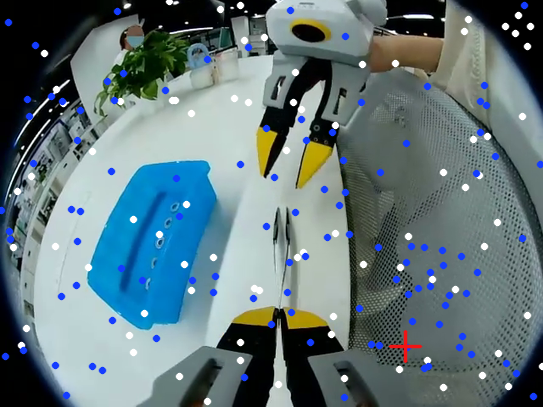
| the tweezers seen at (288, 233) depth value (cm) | 18 |
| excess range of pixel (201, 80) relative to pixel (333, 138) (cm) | 34 |
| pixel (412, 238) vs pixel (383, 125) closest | pixel (412, 238) |
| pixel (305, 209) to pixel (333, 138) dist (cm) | 8 |
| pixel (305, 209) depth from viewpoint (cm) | 19 |
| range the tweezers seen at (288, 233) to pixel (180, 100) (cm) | 64 |
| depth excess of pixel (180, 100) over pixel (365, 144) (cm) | 24 |
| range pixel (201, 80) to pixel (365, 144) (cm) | 64 |
